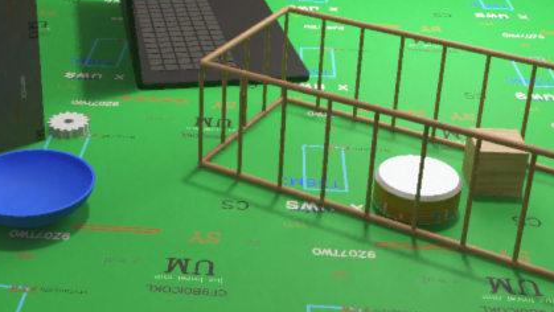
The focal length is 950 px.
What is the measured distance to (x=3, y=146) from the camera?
1.022 m

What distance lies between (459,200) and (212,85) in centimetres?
37.7

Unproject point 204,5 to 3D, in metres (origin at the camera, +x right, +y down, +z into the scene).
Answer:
(-0.109, -0.226, 1.417)

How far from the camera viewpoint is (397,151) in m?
1.073

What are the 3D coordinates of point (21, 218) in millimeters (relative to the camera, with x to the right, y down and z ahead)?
(-234, 58, 862)

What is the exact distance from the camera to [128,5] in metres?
1.118

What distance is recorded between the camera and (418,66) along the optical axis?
128.4 centimetres

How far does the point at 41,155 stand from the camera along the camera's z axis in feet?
3.176

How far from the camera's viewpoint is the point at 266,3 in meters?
1.441

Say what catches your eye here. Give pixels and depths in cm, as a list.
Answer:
- block (496,165): 98.2 cm
- laptop (193,28): 133.8 cm
- gear (68,124): 106.5 cm

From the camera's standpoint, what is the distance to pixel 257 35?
1.326 m

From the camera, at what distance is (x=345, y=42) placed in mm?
1346
